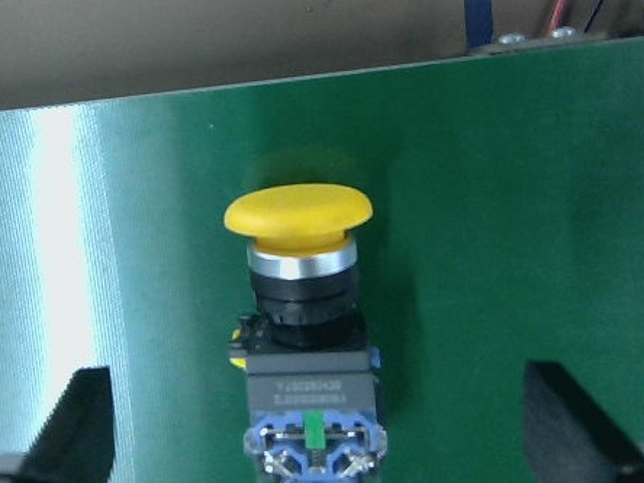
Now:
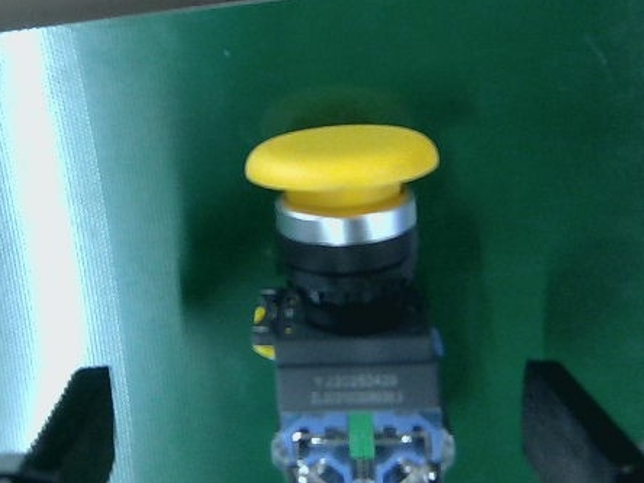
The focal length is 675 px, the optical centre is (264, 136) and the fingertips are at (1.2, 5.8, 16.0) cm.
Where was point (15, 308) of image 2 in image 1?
[39, 330]
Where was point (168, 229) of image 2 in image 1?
[165, 266]
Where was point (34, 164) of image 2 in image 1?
[60, 213]
